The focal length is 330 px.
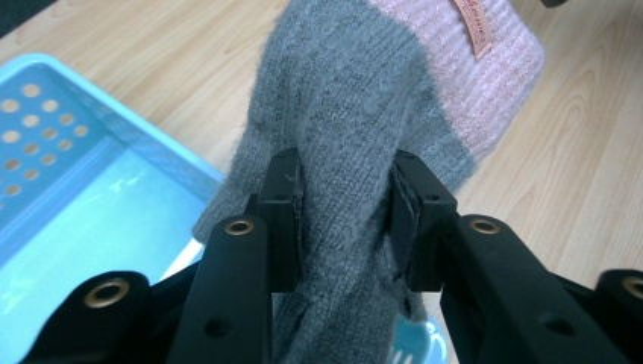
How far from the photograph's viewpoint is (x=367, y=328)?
3.70 inches

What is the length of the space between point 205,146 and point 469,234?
24.8 centimetres

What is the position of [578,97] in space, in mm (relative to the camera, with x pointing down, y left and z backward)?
(-80, -243, -309)

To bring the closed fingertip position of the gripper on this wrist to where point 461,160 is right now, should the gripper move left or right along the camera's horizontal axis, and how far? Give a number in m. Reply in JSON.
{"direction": "right", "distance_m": 0.042}

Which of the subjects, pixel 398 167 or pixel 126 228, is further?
pixel 126 228

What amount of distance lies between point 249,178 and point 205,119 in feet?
0.631

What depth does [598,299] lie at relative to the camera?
6.2 cm

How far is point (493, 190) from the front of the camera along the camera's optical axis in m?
0.269

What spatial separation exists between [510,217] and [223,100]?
26.1 centimetres

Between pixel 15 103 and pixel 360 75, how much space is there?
228mm

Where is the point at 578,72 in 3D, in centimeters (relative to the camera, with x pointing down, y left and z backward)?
(-10.9, -25.3, -32.2)

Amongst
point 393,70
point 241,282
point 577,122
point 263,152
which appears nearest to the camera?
point 241,282

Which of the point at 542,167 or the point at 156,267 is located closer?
the point at 156,267

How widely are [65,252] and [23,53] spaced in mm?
208

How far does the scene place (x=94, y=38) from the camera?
0.319 metres

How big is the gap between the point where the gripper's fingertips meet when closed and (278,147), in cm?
2.5

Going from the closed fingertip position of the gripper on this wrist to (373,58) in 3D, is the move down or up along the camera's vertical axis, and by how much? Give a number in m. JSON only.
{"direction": "up", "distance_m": 0.031}

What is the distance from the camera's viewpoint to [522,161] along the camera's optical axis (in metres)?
0.281

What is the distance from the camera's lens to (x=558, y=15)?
352 millimetres

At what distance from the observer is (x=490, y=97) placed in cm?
10.4

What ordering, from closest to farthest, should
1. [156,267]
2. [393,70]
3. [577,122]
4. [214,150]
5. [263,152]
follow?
[393,70], [263,152], [156,267], [214,150], [577,122]

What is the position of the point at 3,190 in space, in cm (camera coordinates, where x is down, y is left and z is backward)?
(0.6, 22.0, -22.6)

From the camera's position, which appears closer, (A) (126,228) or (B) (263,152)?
(B) (263,152)

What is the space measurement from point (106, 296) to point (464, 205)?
0.837 feet

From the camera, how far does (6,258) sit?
23.7 cm

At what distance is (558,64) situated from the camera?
32.5 centimetres

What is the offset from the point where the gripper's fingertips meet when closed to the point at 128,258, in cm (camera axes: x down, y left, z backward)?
(6.1, 14.7, -13.2)
